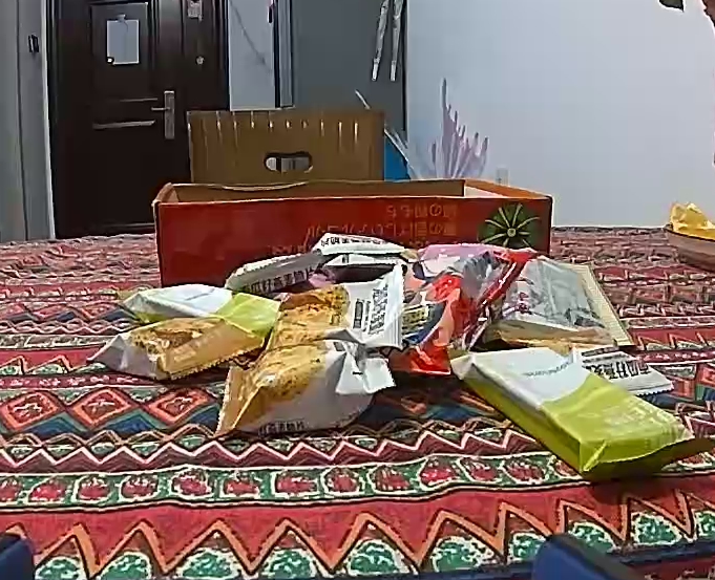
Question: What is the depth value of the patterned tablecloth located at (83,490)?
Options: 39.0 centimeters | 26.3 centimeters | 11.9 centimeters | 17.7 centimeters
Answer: 26.3 centimeters

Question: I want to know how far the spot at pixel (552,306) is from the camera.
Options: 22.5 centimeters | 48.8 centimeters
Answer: 48.8 centimeters

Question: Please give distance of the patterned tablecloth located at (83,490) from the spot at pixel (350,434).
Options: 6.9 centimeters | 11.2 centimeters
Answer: 11.2 centimeters

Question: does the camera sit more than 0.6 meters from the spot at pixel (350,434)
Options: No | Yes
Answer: No

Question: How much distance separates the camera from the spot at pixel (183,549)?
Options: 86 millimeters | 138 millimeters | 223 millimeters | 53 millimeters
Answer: 223 millimeters

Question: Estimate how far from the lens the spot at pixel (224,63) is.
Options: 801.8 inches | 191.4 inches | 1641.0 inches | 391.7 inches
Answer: 191.4 inches

